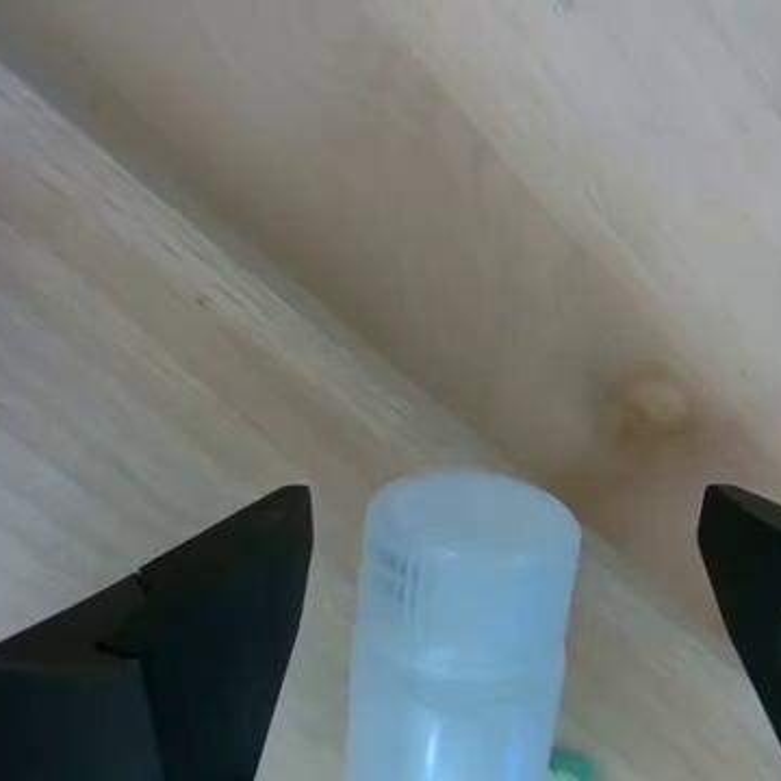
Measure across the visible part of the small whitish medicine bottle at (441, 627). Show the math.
Physical size: about 3.0 cm
Opposite edges: (358, 621), (562, 638)
Apparent size = sqrt((562 - 358)^2 + (638 - 621)^2) = 205 px
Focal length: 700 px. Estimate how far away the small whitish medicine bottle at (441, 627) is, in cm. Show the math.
Distance from the camera = focal length * physical size / apparent size = 700 * 3.0 / 205 = 10.2 cm
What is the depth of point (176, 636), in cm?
6.5
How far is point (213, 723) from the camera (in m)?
0.07
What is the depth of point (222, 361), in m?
0.11
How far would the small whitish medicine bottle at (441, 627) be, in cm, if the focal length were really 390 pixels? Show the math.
Distance from the camera = focal length * physical size / apparent size = 390 * 3.0 / 205 = 5.7 cm
